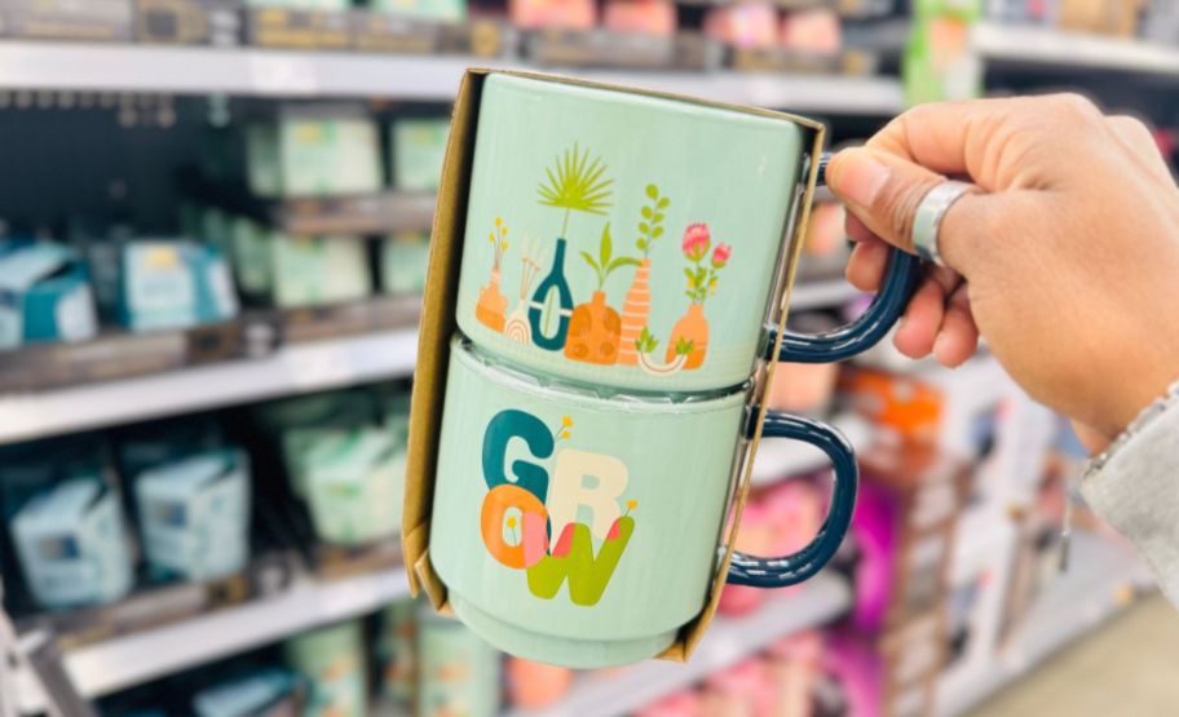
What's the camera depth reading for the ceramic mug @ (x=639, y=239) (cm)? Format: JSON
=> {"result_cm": 33.7}
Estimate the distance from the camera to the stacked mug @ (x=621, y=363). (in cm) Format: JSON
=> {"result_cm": 34.7}
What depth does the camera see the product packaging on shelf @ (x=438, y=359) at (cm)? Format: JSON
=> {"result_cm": 39.0}
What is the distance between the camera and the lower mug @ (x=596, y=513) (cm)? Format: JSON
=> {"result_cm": 35.7}
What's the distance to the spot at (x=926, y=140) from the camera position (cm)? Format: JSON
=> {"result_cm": 41.5}
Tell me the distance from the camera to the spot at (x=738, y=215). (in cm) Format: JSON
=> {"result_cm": 34.4}
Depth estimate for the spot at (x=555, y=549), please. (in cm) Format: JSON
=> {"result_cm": 36.2}
